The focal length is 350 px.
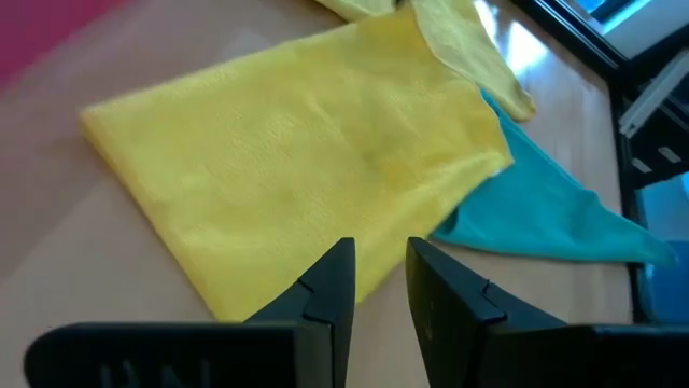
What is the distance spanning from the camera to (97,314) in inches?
6.67

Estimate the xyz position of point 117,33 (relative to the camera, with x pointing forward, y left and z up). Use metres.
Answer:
(0.228, 0.152, 0.108)

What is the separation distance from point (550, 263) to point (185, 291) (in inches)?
12.55

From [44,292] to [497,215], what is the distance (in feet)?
1.05

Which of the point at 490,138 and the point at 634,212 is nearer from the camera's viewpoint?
the point at 490,138

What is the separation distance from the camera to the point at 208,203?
21.3 centimetres

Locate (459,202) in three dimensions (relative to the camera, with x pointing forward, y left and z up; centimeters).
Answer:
(29.3, -9.4, -0.4)

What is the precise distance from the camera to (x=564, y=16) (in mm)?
545

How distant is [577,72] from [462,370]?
61.5cm

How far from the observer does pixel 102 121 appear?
0.647 feet

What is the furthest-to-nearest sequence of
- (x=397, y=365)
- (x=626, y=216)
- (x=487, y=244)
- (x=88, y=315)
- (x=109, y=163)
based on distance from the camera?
(x=626, y=216) → (x=487, y=244) → (x=397, y=365) → (x=109, y=163) → (x=88, y=315)

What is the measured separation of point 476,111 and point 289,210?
205 millimetres

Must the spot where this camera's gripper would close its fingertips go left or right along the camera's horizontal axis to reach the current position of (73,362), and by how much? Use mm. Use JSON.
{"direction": "left", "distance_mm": 38}

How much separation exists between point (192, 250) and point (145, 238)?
0.03m

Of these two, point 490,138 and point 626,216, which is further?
point 626,216

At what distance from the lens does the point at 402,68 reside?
0.33 meters

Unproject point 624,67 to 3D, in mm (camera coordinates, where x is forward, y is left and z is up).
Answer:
(549, -441, 207)

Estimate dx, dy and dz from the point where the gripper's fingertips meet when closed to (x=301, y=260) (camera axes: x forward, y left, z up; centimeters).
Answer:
(11.6, 4.0, -2.2)

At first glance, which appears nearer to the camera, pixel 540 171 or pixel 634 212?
pixel 540 171

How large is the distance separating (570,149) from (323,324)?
47.7cm

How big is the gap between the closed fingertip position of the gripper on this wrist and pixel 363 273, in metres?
0.13

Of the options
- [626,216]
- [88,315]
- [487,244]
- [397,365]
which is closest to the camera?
[88,315]

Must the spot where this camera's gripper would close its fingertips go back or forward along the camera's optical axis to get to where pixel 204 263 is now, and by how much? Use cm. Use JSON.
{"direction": "forward", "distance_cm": 8.9}

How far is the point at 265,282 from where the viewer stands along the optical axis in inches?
8.26

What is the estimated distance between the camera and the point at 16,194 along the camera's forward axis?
0.17 meters

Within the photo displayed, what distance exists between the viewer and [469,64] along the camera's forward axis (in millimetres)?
391

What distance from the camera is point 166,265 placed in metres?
0.19
